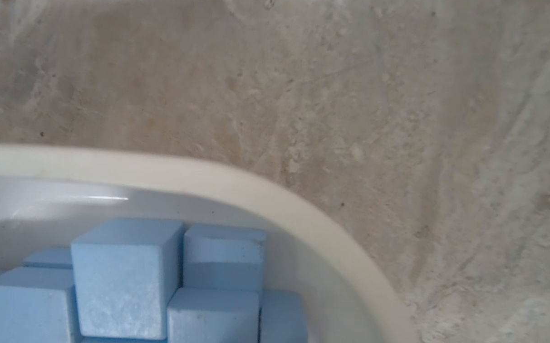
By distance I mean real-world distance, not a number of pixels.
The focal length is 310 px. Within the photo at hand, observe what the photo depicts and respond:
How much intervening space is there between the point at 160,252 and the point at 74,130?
0.070 m

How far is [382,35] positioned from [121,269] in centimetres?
11.2

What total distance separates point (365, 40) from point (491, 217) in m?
0.077

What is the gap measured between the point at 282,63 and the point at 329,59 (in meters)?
0.016

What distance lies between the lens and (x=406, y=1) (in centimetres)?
11.7

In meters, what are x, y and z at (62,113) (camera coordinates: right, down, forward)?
(-0.084, -0.021, 0.115)

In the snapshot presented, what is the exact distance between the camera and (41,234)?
115 millimetres

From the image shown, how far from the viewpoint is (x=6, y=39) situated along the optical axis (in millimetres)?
112

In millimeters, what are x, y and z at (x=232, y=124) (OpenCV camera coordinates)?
(-17, -16, 117)

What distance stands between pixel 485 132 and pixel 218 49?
100mm

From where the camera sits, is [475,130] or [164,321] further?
[475,130]

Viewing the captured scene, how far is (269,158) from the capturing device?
0.119 meters

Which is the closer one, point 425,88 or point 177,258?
point 177,258

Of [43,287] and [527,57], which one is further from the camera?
[527,57]

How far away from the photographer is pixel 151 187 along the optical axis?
0.166 ft

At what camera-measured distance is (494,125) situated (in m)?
0.121

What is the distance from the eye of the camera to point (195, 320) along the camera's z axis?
8.0cm

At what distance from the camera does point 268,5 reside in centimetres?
11.5

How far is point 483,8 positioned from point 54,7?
15.0cm

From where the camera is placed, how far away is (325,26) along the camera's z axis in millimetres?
116

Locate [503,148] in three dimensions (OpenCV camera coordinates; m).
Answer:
(0.081, -0.007, 0.122)
